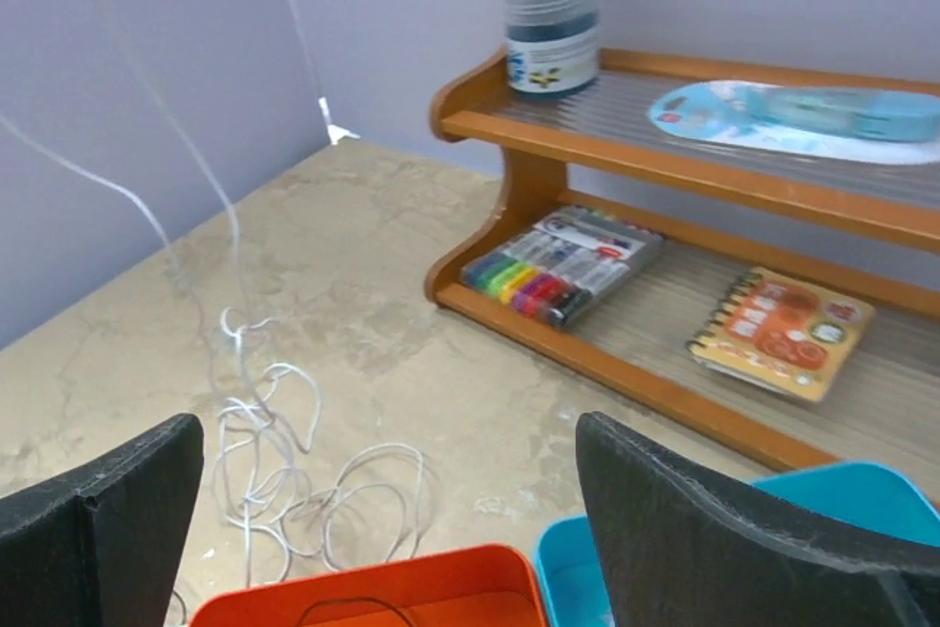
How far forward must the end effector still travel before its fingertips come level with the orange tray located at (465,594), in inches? 1.5in
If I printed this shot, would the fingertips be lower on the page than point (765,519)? no
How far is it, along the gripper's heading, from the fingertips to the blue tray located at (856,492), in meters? 0.065m
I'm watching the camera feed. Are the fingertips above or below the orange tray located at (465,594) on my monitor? above
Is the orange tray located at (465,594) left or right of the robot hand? right
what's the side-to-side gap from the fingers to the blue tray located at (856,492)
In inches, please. 9.3in to the right
